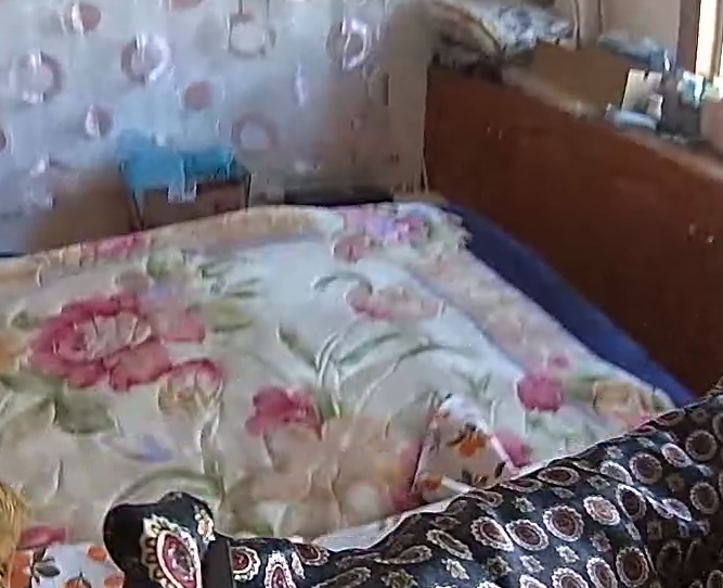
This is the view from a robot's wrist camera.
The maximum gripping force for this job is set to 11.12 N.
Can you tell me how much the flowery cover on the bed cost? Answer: I can't tell what the cover cost just from looking at it.
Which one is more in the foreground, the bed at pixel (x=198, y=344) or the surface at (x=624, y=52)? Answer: bed at pixel (x=198, y=344)
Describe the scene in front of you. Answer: I see a bedroom with a bed spread with a pale cover printed with pink flowers and green leaves. Dark fabric with a round medallion pattern runs across the front, and a brown wooden panel stands along the right with assorted items on top. Behind the bed hangs a light curtain with circle designs, with something bright blue in front of it.
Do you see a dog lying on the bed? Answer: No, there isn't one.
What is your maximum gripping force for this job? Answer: My maximum gripping force for this job is 11.12 N.
